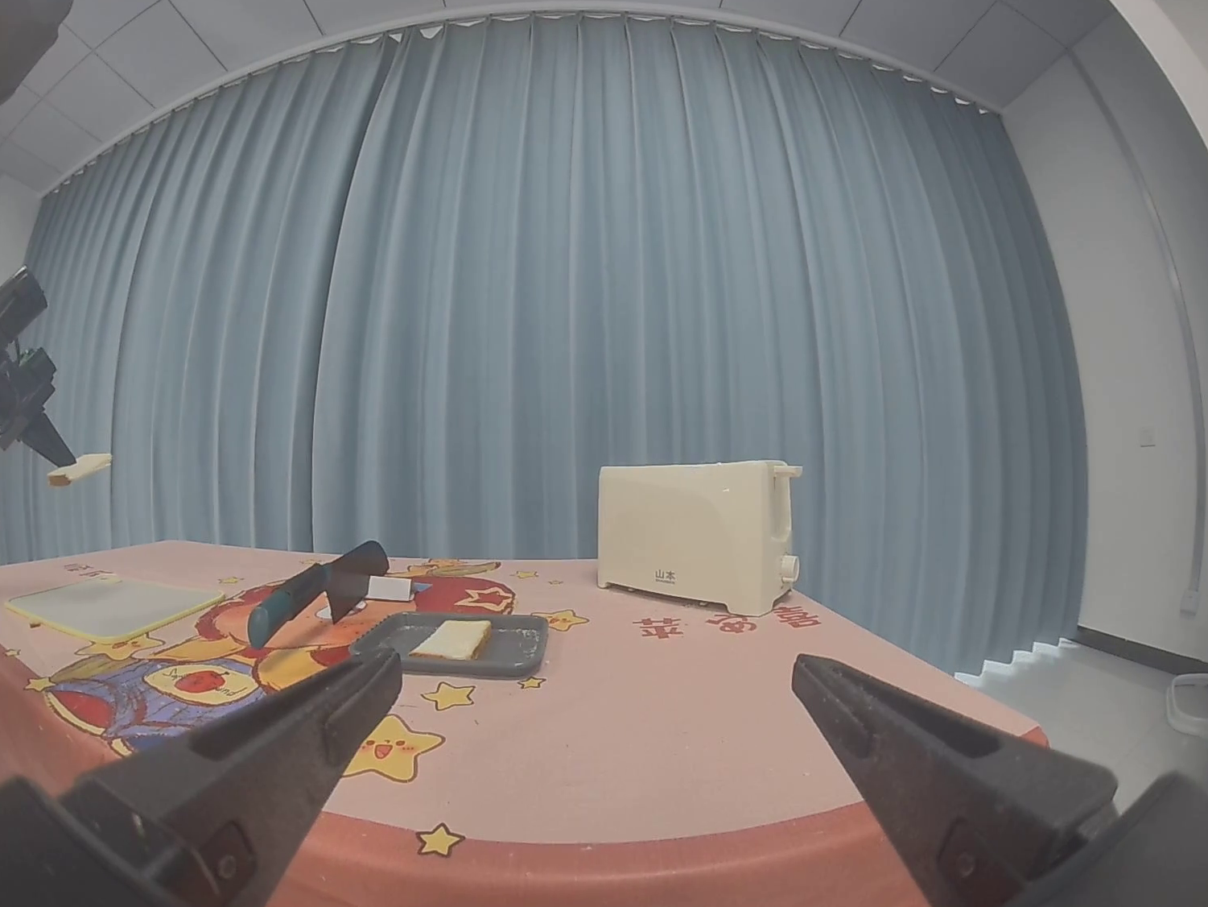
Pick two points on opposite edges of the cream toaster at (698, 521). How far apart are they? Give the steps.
Physical size ≈ 14.9 cm
Edges: (697, 601), (700, 465)
Size in pixels = √((700 - 697)² + (601 - 465)²) = 136 px
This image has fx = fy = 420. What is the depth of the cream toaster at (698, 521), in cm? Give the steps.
Distance from the camera = focal length · physical size / size in pixels = 420 · 14.9 / 136 = 46.0 cm
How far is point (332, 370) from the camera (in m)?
1.179
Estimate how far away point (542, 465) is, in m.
1.212
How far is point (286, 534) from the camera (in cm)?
116.2
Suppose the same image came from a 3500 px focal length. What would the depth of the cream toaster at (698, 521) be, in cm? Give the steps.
Distance from the camera = focal length · physical size / size in pixels = 3500 · 14.9 / 136 = 383.5 cm
